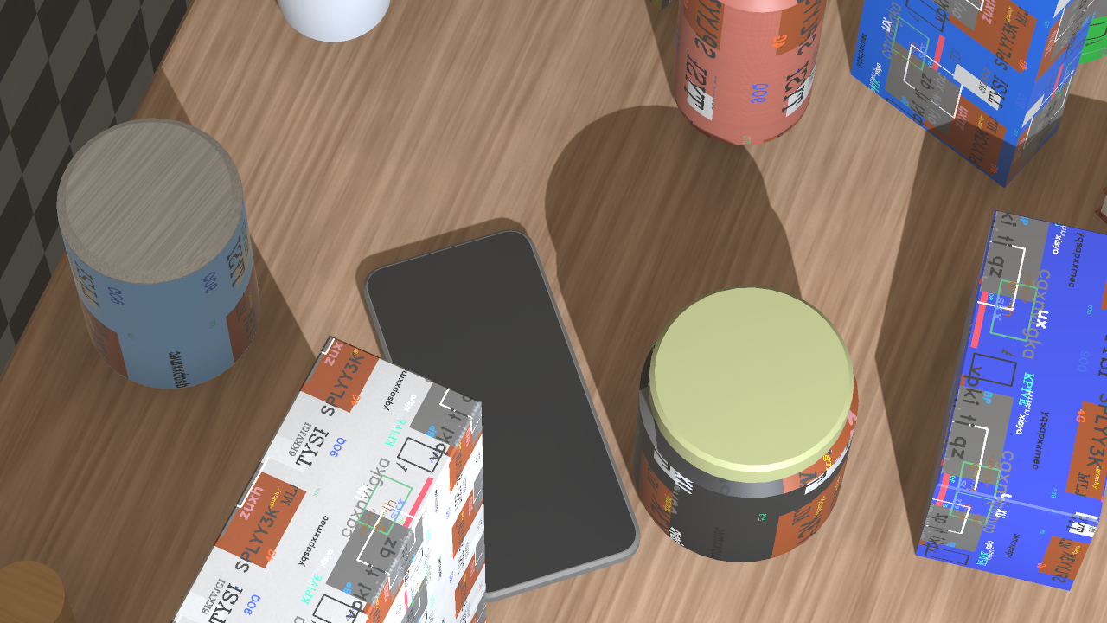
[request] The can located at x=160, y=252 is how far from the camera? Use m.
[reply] Estimated at 1.31 m.
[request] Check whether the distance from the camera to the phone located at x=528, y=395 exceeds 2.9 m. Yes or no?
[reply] No.
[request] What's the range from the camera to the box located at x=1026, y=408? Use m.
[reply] 1.32 m.
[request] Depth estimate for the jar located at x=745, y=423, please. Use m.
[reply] Approximately 1.30 m.
